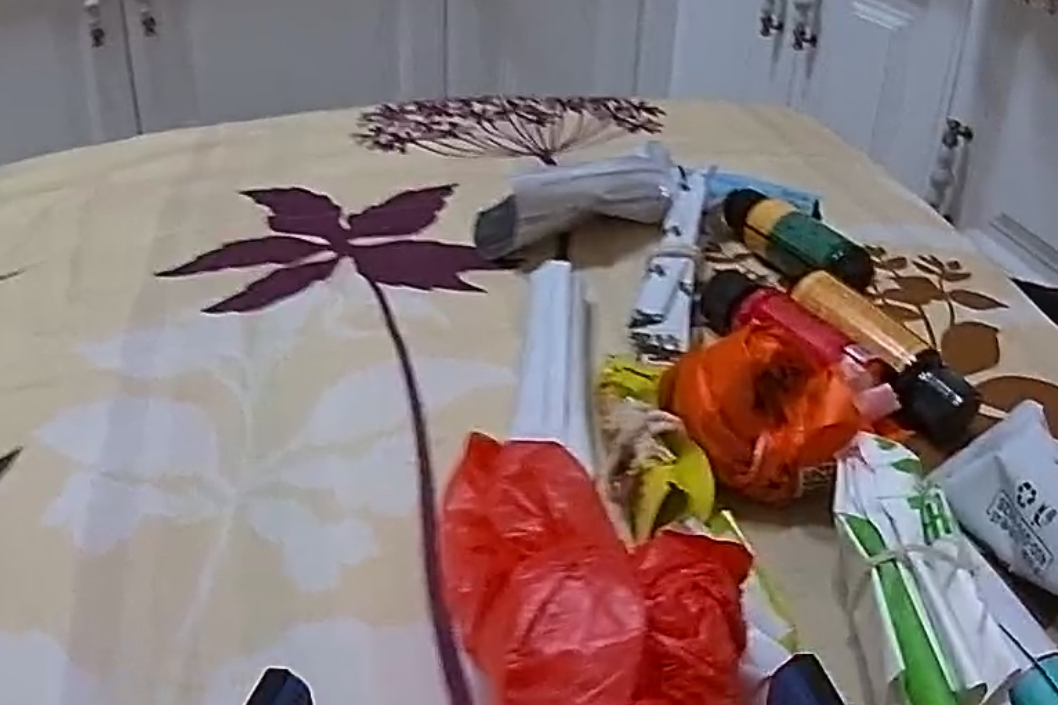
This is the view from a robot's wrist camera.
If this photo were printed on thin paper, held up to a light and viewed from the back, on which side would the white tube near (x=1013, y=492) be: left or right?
left
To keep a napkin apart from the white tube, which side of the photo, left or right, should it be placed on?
left
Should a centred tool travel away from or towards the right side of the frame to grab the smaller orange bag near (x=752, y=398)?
towards
